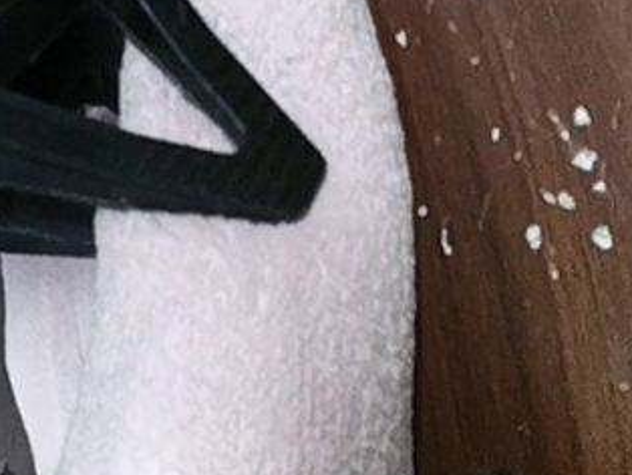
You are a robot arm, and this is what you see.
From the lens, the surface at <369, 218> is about 113 mm away.
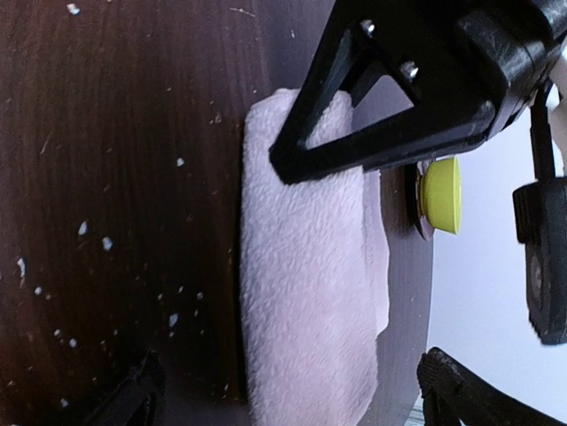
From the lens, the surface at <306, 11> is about 178 mm away.
